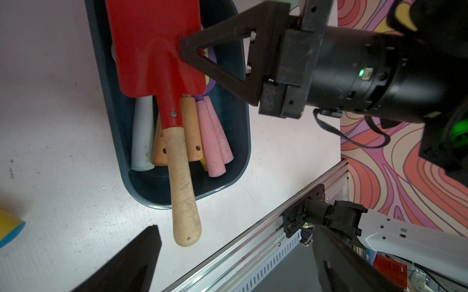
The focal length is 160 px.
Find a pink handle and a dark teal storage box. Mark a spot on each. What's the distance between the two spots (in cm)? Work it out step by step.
Pink handle: at (212, 151), depth ≈ 22.2 cm
Dark teal storage box: at (139, 185), depth ≈ 17.6 cm
Gap across the image ≈ 7.9 cm
Depth gap = 22.2 - 17.6 = 4.6 cm
Total distance = √(gap across the image² + depth gap²) = √(7.9² + 4.6²) = 9.1 cm
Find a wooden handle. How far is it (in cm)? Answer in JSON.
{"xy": [186, 219], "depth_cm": 12.6}
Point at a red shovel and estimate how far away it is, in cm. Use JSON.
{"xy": [150, 24], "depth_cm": 12.9}
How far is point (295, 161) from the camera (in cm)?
43.2
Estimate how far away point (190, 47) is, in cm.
13.1
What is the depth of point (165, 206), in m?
0.179
